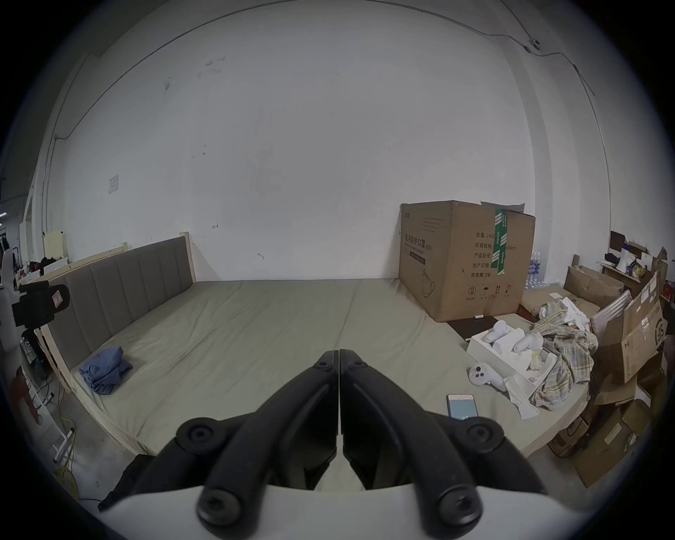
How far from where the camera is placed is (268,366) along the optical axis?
521 mm

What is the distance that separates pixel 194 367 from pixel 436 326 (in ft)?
2.90

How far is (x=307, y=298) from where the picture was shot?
100.4 cm

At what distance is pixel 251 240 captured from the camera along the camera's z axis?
1235 millimetres

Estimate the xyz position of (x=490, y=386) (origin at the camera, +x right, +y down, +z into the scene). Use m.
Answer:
(0.425, 0.325, 0.384)

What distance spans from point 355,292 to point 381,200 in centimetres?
60.3

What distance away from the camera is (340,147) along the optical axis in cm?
109.2

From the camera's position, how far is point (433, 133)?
105.0 centimetres

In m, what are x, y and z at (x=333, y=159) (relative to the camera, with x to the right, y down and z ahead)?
(-0.025, -0.685, 1.113)

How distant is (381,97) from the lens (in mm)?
983

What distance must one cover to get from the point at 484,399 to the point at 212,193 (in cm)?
170.2

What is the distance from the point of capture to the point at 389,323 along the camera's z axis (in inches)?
29.97

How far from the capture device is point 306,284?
3.963ft

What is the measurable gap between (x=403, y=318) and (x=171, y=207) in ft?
5.64

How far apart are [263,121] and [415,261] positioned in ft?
4.26

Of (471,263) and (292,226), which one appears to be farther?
(292,226)

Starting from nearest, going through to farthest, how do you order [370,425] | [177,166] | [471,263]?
[370,425] → [471,263] → [177,166]

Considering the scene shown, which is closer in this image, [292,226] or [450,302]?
[450,302]

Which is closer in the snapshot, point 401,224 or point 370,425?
point 370,425

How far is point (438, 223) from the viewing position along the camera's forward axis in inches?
29.27

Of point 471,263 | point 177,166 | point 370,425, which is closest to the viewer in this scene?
point 370,425

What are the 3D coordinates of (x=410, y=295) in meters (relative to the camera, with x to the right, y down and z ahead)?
(0.394, 0.138, 1.025)

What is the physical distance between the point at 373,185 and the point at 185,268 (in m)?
1.40
